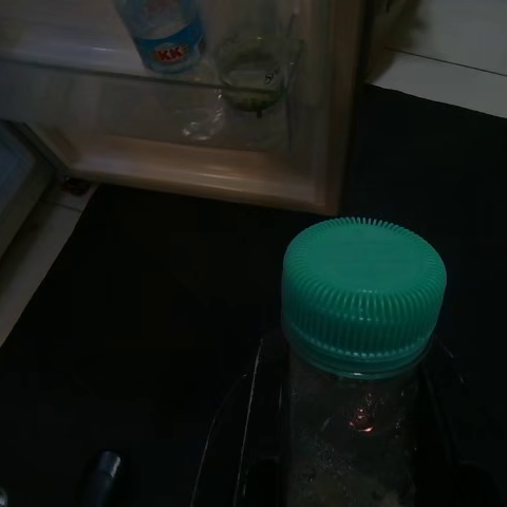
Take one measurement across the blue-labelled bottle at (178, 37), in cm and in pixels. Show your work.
Real size ≈ 5.6 cm
Edge pixels: (131, 37), (205, 37)
Size in pixels = 205 − 131 = 74 px
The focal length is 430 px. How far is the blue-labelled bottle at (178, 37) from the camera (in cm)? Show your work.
Distance from the camera = focal length × real size ÷ size in pixels = 430 × 5.6 ÷ 74 = 32.5 cm
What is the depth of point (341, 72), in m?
0.394
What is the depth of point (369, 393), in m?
0.073
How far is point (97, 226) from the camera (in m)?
0.796
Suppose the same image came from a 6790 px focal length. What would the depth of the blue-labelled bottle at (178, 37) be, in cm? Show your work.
Distance from the camera = focal length × real size ÷ size in pixels = 6790 × 5.6 ÷ 74 = 513.8 cm
